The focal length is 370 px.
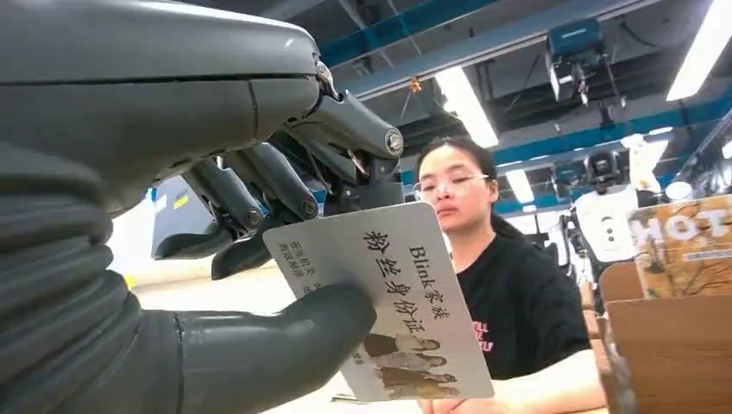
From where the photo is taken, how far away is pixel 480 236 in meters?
0.778

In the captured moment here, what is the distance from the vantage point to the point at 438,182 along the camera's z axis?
30.92 inches

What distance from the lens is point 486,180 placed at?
79.1 centimetres

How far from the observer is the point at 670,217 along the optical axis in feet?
0.478

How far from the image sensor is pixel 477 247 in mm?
788

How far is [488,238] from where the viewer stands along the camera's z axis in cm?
78.2

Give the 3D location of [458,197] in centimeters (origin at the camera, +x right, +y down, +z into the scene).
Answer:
(17.3, -3.3, 77.0)

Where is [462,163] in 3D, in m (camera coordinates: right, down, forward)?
(0.183, -0.106, 0.780)

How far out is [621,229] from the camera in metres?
1.749

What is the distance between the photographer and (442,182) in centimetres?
78.3
